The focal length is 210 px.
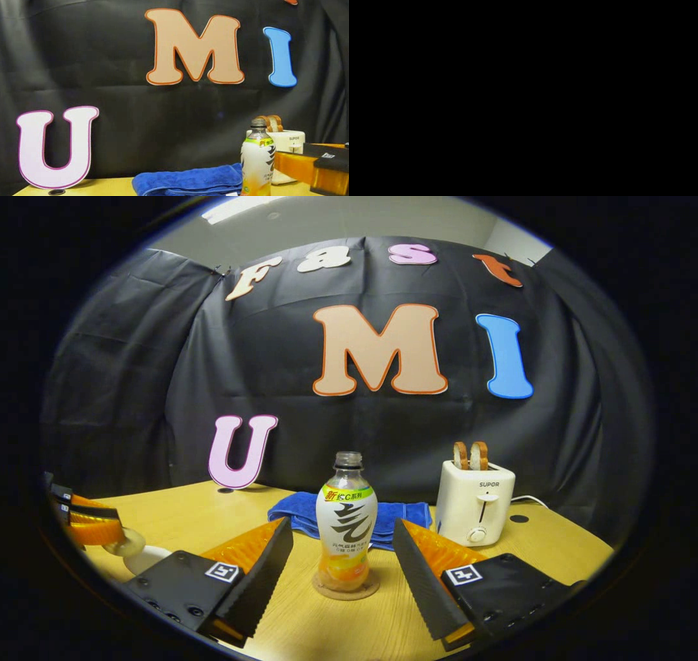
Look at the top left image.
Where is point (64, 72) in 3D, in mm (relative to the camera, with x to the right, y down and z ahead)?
(-383, -123, 639)

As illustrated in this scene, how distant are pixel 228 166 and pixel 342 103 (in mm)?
745

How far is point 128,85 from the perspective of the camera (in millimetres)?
678

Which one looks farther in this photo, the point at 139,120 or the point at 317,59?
the point at 317,59

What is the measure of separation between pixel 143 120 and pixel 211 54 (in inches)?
14.54

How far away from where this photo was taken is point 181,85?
705 mm

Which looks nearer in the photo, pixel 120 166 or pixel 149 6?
pixel 120 166

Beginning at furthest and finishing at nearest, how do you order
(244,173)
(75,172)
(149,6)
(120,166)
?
(149,6) → (120,166) → (75,172) → (244,173)

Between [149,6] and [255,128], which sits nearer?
[255,128]

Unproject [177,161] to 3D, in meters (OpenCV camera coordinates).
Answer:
(0.011, 0.252, 0.675)

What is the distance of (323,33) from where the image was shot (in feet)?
2.729

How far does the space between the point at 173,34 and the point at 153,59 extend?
0.436ft

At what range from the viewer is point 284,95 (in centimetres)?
78.4

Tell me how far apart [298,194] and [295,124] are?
454 millimetres

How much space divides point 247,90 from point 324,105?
0.435m

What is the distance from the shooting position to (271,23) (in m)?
0.821

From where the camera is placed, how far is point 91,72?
2.165ft

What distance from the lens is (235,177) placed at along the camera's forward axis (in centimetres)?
51.6

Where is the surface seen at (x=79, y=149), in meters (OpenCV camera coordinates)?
(-0.316, 0.181, 0.598)

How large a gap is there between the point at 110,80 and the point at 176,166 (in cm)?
41.3

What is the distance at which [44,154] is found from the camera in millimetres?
588

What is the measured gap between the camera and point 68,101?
2.079 ft

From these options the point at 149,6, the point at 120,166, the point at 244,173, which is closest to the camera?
the point at 244,173
